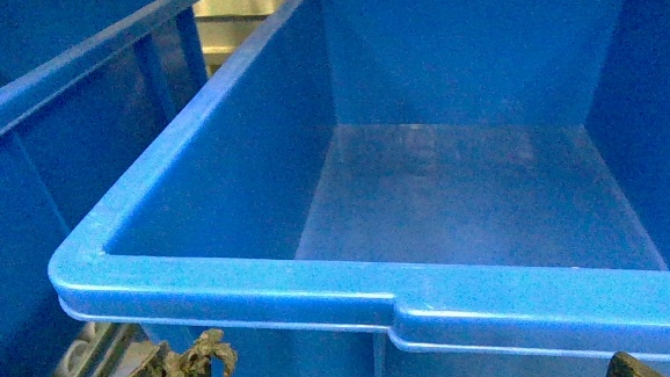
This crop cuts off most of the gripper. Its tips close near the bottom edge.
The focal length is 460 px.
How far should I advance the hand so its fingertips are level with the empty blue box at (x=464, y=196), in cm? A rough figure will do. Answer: 37
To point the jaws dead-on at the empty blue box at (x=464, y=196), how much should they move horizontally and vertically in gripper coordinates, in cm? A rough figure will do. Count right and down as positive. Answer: [+9, +11]
